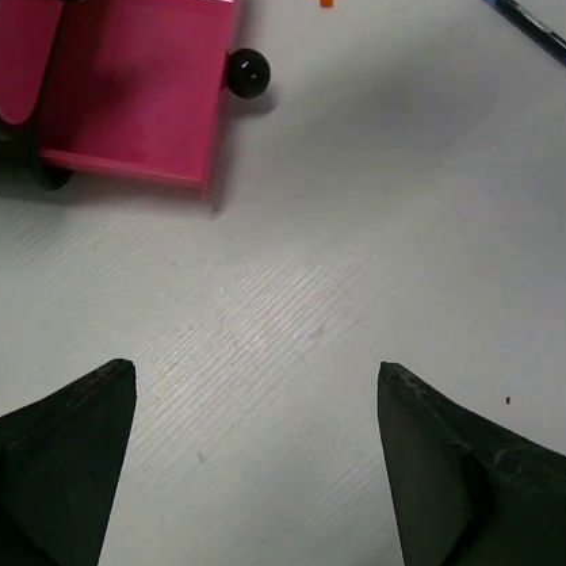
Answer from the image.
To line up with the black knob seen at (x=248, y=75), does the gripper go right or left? Left.
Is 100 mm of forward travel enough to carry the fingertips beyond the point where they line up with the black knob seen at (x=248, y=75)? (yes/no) No.
